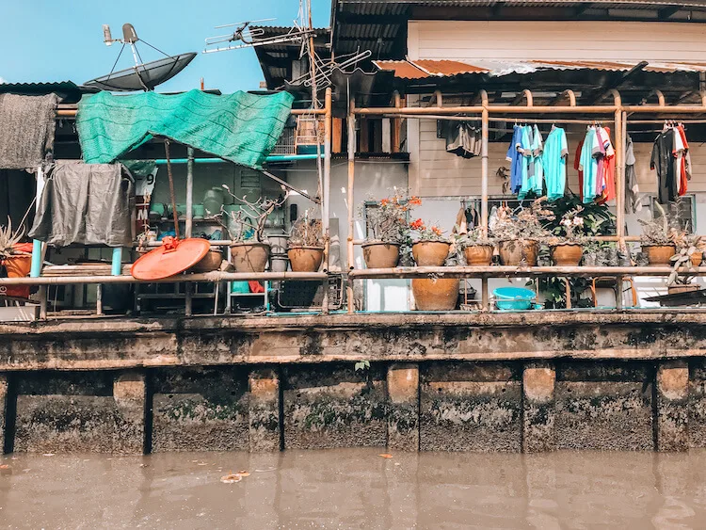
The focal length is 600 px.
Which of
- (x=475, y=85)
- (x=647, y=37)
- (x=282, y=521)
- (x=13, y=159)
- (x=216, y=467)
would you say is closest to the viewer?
(x=282, y=521)

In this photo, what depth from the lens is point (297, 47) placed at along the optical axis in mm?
12391

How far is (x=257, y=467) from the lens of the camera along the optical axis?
659cm

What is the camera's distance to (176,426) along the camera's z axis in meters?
7.04

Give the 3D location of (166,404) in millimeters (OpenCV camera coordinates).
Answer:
(-2194, 1636, 7066)

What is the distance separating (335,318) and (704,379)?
4.43 m

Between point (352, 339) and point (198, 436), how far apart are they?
214cm

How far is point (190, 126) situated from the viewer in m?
8.25

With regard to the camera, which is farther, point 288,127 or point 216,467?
point 288,127

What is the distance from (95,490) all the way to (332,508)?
2445 mm

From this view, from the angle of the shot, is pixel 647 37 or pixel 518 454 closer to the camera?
pixel 518 454

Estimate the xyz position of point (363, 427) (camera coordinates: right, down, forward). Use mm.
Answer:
(126, 1897, 7012)

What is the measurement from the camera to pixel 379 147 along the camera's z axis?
12016 millimetres

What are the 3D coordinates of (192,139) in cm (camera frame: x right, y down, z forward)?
(-217, -169, 815)

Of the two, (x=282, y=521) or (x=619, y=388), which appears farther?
(x=619, y=388)

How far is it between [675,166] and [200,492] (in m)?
8.90

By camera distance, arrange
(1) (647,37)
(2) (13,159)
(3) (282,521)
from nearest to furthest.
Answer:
(3) (282,521)
(2) (13,159)
(1) (647,37)

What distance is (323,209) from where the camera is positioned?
789 centimetres

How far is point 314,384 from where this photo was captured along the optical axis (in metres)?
7.04

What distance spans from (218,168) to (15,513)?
6.85 m

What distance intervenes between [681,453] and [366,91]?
245 inches

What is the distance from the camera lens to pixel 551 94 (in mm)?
10828

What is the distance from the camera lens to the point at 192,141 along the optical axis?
320 inches
